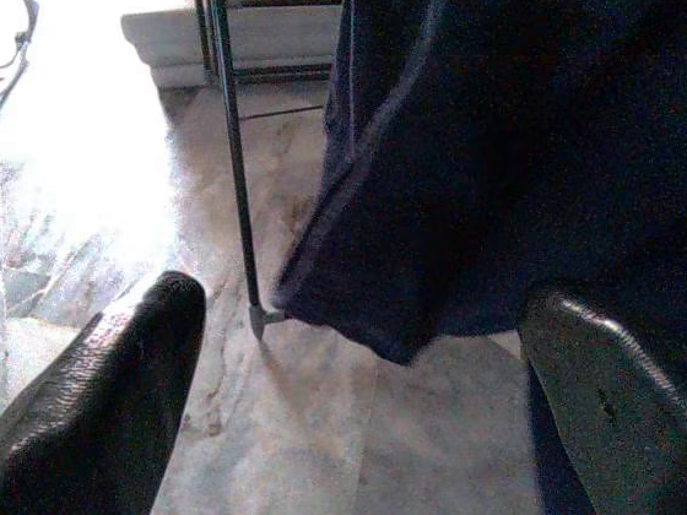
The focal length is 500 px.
Question: Is the distance from the camera to the point at [389, 389] greater than the distance to the point at [4, 186]?
Answer: no

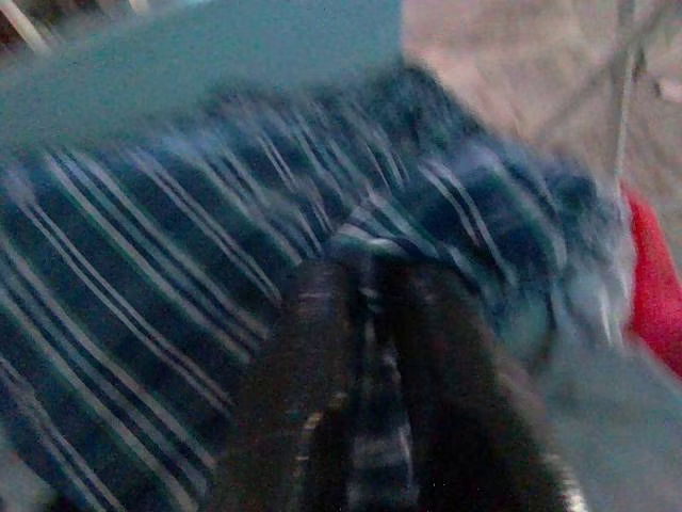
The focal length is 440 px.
Question: Is the distance from the camera to the point at [106, 161] greater than the distance to the point at [520, 224]?
Answer: yes

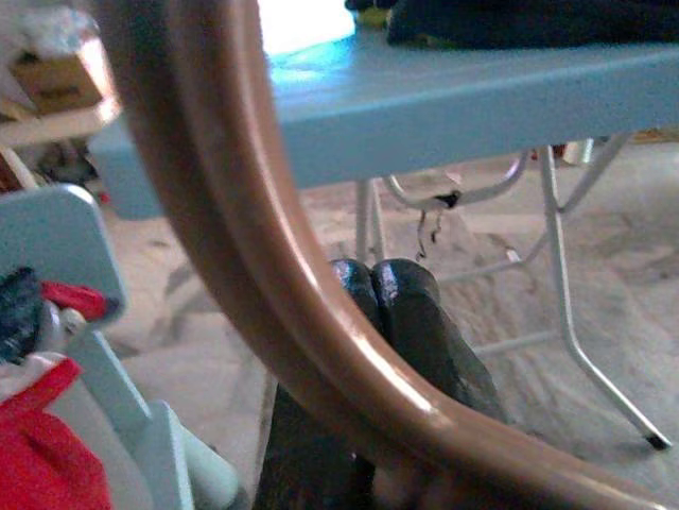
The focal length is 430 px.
Question: Is the distance from the camera to the point at [346, 301] greater than the distance to the point at [505, 132]?
Answer: no

